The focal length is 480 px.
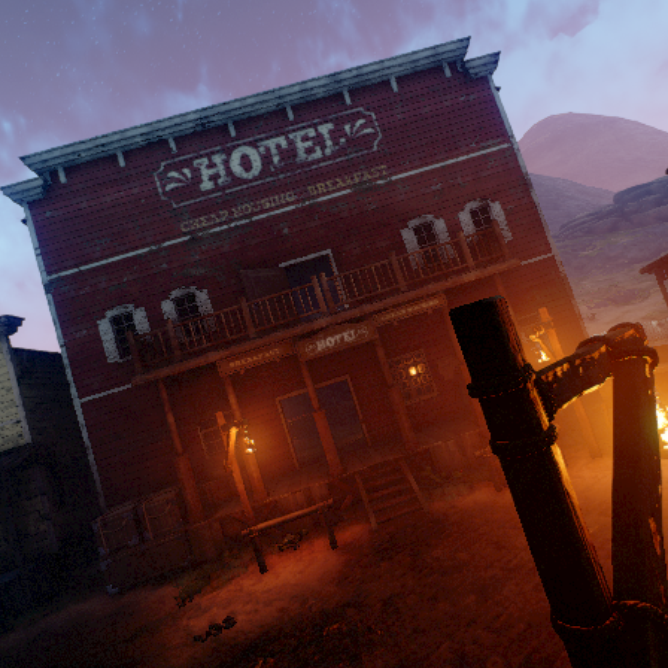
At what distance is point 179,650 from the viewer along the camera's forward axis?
7.59m

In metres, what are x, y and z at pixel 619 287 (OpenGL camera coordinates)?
(24.07, 4.01, -39.87)

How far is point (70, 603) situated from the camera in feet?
39.4

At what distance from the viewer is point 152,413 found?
14711mm

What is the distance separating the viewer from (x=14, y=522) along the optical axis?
40.7 ft

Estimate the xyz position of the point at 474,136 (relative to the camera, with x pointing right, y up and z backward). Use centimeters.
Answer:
(479, 672, -1605)

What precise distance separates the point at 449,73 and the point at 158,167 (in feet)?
33.7

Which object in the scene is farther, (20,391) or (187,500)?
(20,391)

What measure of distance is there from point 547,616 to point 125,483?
12597mm

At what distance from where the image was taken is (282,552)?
35.0ft

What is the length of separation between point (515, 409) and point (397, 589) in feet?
21.9

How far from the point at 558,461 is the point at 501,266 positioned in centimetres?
1137

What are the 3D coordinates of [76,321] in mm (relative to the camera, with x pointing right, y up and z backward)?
(-7990, 416, -14932)

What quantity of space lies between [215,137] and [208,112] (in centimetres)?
79

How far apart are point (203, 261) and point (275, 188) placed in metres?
3.34

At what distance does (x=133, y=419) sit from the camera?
48.2ft

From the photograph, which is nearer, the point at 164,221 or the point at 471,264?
the point at 471,264

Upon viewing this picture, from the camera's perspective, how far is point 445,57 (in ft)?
52.8

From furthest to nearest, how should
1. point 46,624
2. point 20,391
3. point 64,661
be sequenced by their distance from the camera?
point 20,391 → point 46,624 → point 64,661

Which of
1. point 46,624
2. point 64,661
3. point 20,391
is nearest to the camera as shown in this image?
point 64,661

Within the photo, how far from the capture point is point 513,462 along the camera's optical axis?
1.65 metres

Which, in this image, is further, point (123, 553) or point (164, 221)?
point (164, 221)

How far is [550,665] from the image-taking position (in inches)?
185
